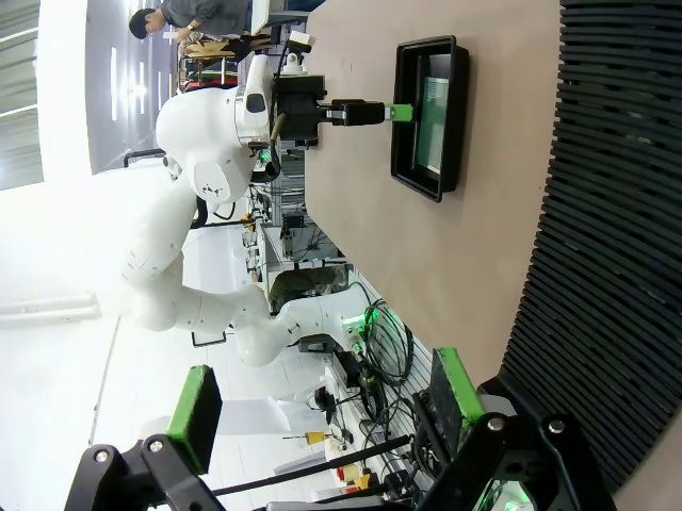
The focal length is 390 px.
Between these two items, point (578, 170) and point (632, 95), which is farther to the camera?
point (578, 170)

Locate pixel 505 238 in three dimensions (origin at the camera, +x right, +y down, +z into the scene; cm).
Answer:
(16.7, -2.6, 36.8)

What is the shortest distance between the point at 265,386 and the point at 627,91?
344.9 cm

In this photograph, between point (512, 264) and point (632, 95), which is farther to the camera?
point (512, 264)

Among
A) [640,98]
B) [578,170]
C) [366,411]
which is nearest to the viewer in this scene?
[640,98]

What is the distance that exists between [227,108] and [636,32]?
1.480 ft

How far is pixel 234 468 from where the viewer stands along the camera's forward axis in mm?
2393

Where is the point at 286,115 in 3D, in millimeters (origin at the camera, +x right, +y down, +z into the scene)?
(-71, -191, 465)

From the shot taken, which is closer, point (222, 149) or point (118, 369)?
point (222, 149)

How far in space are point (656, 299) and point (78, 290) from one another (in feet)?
14.939

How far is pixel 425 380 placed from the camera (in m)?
0.857

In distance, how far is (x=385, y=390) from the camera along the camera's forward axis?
106.4cm

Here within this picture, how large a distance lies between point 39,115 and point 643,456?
4.452m

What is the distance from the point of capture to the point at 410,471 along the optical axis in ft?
2.953

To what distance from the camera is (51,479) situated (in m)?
1.939

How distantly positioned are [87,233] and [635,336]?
432.3 cm

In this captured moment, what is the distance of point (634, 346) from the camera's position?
212 millimetres

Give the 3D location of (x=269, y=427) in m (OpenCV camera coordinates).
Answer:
(-0.234, 0.526, 1.159)

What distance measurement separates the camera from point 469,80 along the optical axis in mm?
380

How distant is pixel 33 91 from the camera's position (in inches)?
104.88

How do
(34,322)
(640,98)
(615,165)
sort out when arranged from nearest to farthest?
1. (640,98)
2. (615,165)
3. (34,322)

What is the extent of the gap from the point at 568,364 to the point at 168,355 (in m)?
3.744

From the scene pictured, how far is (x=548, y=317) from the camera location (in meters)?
0.297
